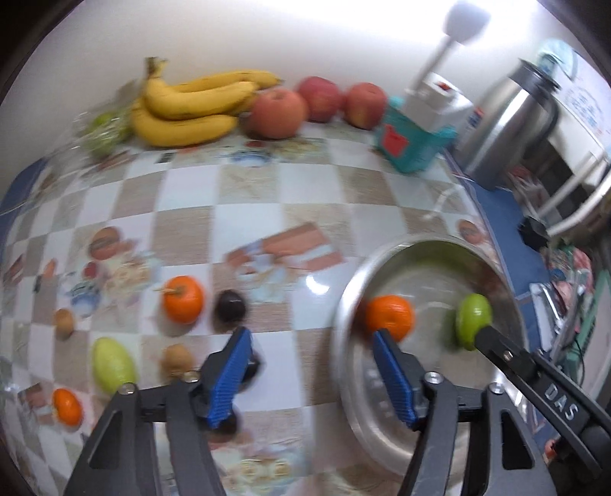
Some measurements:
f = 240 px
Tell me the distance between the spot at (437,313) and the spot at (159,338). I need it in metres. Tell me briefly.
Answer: It's about 0.249 m.
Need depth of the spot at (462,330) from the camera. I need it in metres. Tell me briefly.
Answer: 0.177 m.
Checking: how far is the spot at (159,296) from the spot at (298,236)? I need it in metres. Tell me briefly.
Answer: Close to 0.134 m.
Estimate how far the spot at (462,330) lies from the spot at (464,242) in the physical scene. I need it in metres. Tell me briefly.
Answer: I get 0.091 m.
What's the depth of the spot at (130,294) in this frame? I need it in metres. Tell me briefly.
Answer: It's about 0.162 m away.
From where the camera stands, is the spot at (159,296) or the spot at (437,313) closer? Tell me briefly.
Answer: It's the spot at (159,296).
